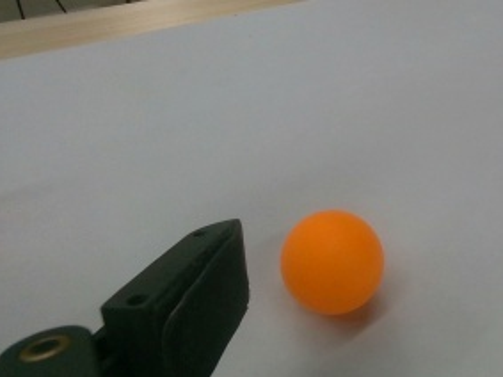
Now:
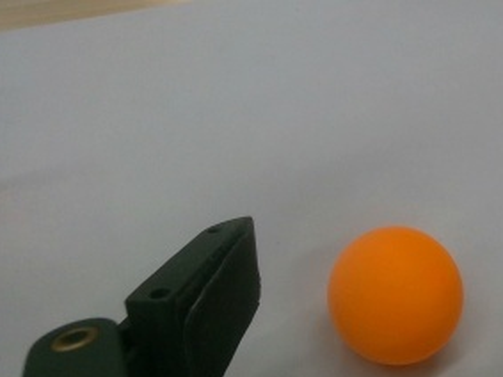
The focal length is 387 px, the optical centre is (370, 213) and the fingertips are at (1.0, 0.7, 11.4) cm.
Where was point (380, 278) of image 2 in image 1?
[319, 248]
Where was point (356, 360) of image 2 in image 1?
[306, 317]
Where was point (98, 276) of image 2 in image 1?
[92, 277]
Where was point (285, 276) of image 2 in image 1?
[249, 259]
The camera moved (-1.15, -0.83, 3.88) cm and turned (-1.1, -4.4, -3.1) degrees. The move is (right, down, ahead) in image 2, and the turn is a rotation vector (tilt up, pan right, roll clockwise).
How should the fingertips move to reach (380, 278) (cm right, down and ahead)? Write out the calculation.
Match in image 1: (319, 248)
Lens distortion: small
Corrected for the turn = (319, 248) rotated by (1.1, 4.4, 3.1) degrees = (347, 238)
Parallax in y = 238 - 278 = -40 px
Pixels from centre = 238 - 213 = 25 px
Depth = (focal length × move down - pixels from centre × move ahead) / parallax = (387 × (-0.83) - 25 × 3.88) / (-40) = (-321.21 - 97) / (-40) = -418.21 / (-40) = 10.5 cm
Right of the camera = (x - centre x) × depth / focal length = (380 - 370) × 10.5 / 387 = 0.3 cm
Down from the camera = (y - centre y) × depth / focal length = (278 - 213) × 10.5 / 387 = 1.8 cm
From the fingertips = (right, down, depth) - fingertips = (0.3, 1.8, 10.5) - (1.0, 0.7, 11.4) = (-0.7, 1.1, -0.9) cm
Would closing now pinch that exact spot? yes
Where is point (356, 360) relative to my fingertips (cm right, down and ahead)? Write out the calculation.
Match in image 1: (306, 317)
Lens distortion: small
Corrected for the turn = (306, 317) rotated by (1.1, 4.4, 3.1) degrees = (331, 305)
Parallax in y = 305 - 360 = -55 px
Pixels from centre = 305 - 213 = 92 px
Depth = (focal length × move down - pixels from centre × move ahead) / parallax = (387 × (-0.83) - 92 × 3.88) / (-55) = (-321.21 - 356.96) / (-55) = -678.17 / (-55) = 12.3 cm
Right of the camera = (x - centre x) × depth / focal length = (356 - 370) × 12.3 / 387 = -0.4 cm
Down from the camera = (y - centre y) × depth / focal length = (360 - 213) × 12.3 / 387 = 4.7 cm
From the fingertips = (right, down, depth) - fingertips = (-0.4, 4.7, 12.3) - (1.0, 0.7, 11.4) = (-1.4, 4.0, 0.9) cm
Would closing now pinch that exact spot? no
